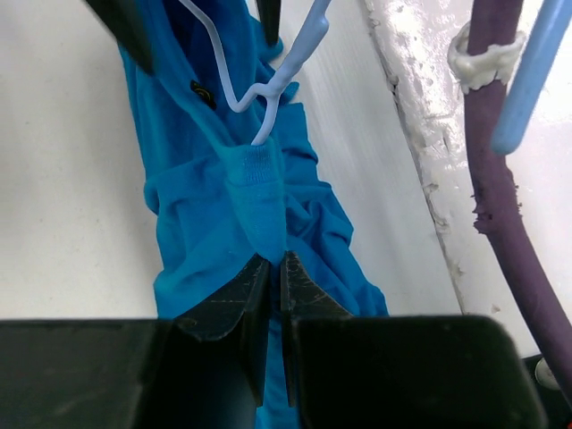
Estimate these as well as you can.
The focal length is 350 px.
- What's the depth to the surface at (x=552, y=140), in millimetres? A rough figure will do.
- ~291mm
- Which is at less depth: the surface at (x=65, y=49) or the surface at (x=185, y=171)?
- the surface at (x=185, y=171)
- Looking at this photo, is the surface at (x=303, y=183) farther from the camera than the surface at (x=246, y=339)? Reply YES or NO.
- YES
- please estimate depth for the surface at (x=260, y=357)
Measure in millimetres. A rough figure will do.
- ~97mm
- What is the depth value of the surface at (x=425, y=140), in millimetres? A rough figure will do.
- ~303mm
- Distance from the surface at (x=425, y=140) to the surface at (x=552, y=140), in millimetres? A rough figure will do.
- ~103mm
- Work out how far the surface at (x=260, y=357) is from the surface at (x=246, y=339). Measure in millimetres. A rough figure will do.
- ~30mm
